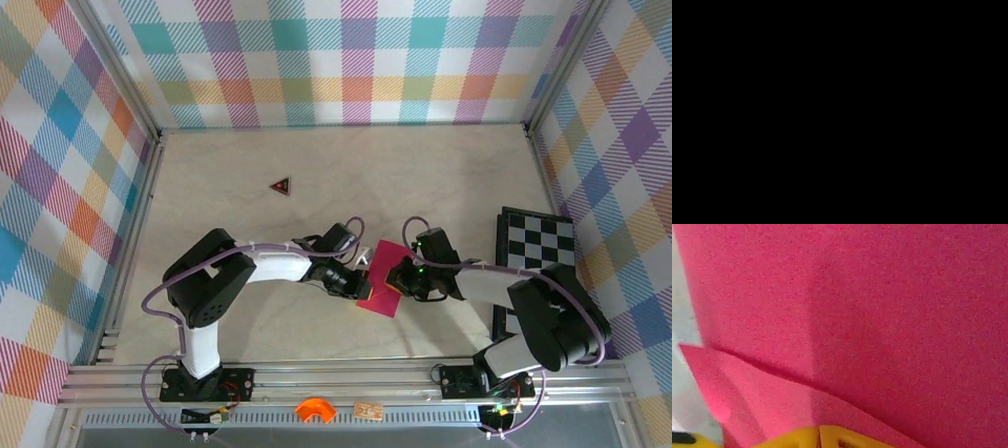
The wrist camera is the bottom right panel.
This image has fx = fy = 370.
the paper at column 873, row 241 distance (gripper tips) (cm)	5.5
